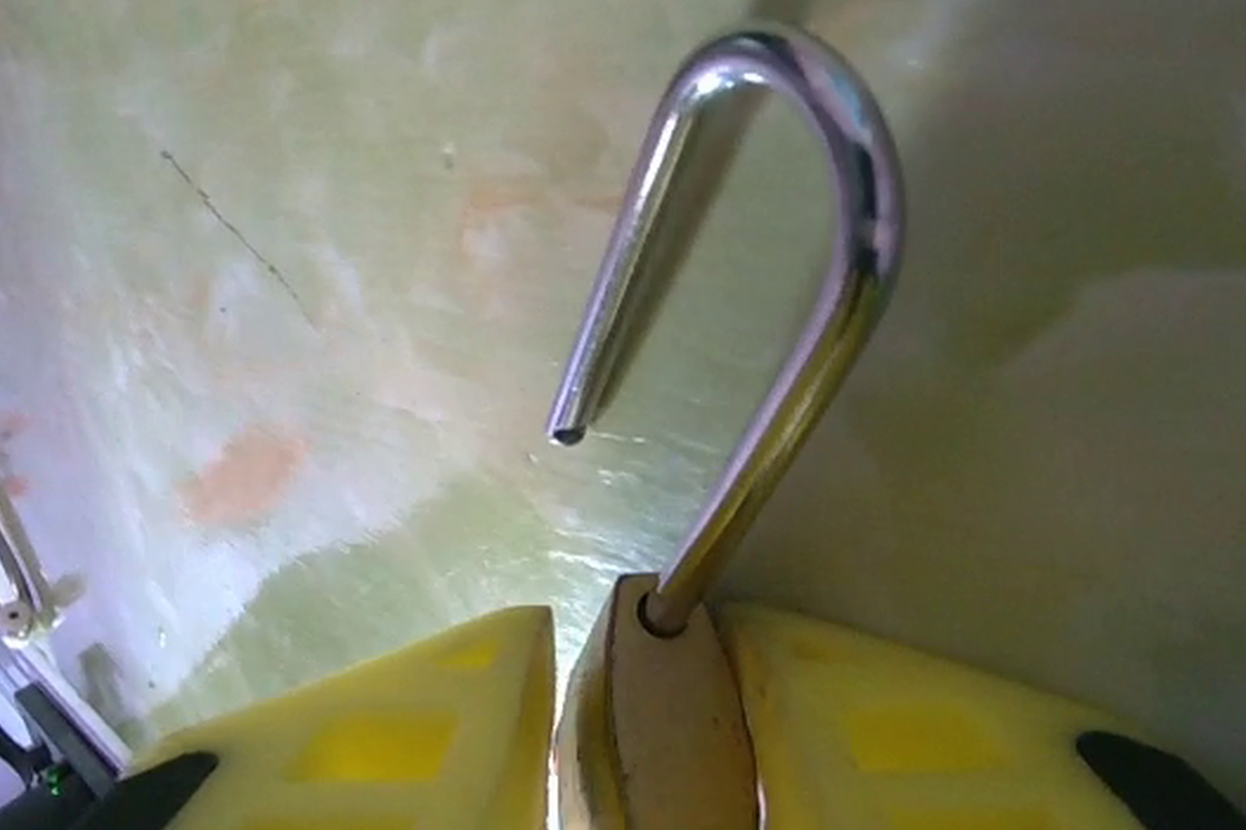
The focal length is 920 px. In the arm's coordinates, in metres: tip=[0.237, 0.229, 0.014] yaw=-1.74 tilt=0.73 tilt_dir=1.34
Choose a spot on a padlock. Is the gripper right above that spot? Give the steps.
Padlock: at (660, 755)
Where the gripper would land: (685, 611)
Gap right in the picture ≈ 0.011 m, after correcting for the viewing angle (in raw pixels, the point is left of the landing spot)
Gap up in the picture ≈ 0.004 m
Picture right, in the arm's axes = (cos(yaw), sin(yaw)) = (cos(-1.74), sin(-1.74)) = (-0.168, -0.986)
Picture up, in the arm's axes = (-sin(yaw), cos(yaw)) = (0.986, -0.168)
Move = gap right × picture right + gap up × picture up = 0.011 × (-0.168, -0.986) + 0.004 × (0.986, -0.168) = (0.002, -0.012) m
Goal = tip + move = (0.237, 0.229) + (0.002, -0.012) = (0.239, 0.217) m
Length of the move = √(0.002² + (-0.012)²) = 0.012 m
Lined up (within 0.02 m)? 0.012 < 0.02, so yes
